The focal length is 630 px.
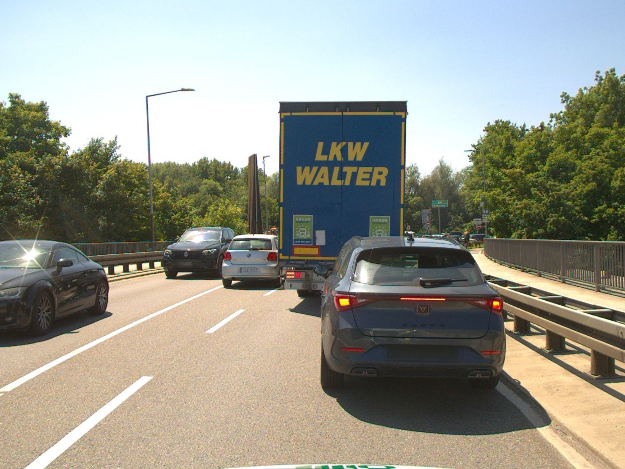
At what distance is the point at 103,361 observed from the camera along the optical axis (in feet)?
24.5

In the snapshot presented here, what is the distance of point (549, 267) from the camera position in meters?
16.8

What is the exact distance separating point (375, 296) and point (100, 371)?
11.0ft

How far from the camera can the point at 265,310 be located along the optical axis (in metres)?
12.4

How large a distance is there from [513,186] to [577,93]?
23.7 m

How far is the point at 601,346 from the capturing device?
18.1ft

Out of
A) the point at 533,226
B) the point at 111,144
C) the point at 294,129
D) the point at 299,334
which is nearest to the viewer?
the point at 299,334

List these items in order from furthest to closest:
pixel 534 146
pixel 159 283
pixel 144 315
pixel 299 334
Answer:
pixel 534 146, pixel 159 283, pixel 144 315, pixel 299 334

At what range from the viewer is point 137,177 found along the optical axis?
35974 mm

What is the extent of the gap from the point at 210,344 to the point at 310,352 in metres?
1.44

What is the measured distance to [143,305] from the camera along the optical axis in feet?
43.8

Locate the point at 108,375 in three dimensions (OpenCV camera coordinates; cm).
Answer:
(-213, 140, 659)

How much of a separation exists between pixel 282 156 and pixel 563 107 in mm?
61238

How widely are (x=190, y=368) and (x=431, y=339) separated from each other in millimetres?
3051

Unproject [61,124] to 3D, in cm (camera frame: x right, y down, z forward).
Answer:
(-1429, -598, 3580)

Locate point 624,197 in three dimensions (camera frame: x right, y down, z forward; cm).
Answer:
(2176, -245, 4399)

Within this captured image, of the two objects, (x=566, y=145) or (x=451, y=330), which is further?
(x=566, y=145)

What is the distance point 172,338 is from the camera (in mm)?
9056

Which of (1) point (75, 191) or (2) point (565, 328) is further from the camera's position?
(1) point (75, 191)

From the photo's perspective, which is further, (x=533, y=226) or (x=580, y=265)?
(x=533, y=226)

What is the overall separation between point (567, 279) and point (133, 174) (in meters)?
26.9

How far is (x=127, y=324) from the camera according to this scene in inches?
408

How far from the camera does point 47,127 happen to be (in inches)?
1394
